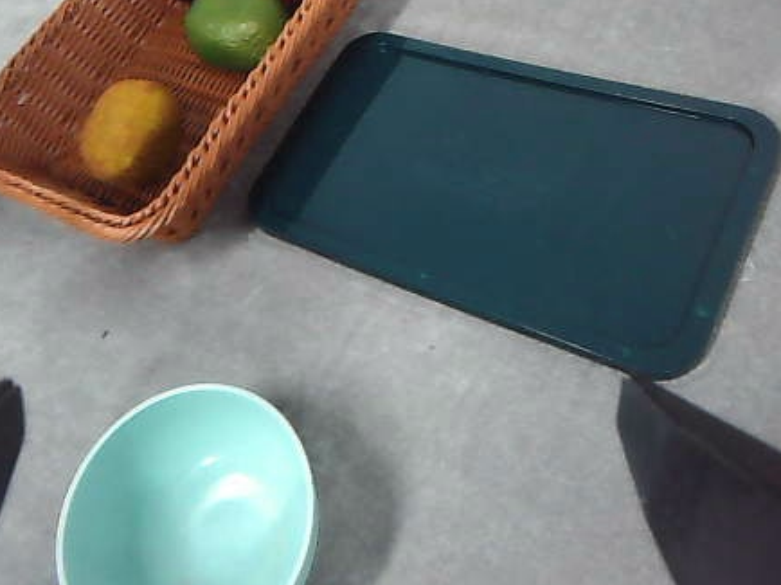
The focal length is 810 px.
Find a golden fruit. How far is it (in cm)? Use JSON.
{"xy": [128, 130], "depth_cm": 49.8}
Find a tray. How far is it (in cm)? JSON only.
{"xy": [522, 198], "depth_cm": 44.7}
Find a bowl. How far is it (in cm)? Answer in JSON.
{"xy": [191, 521], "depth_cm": 39.9}
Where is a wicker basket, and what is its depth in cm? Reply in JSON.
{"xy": [36, 150], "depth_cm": 56.0}
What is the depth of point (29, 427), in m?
0.463
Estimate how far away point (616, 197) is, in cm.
43.2
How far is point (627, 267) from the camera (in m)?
0.408
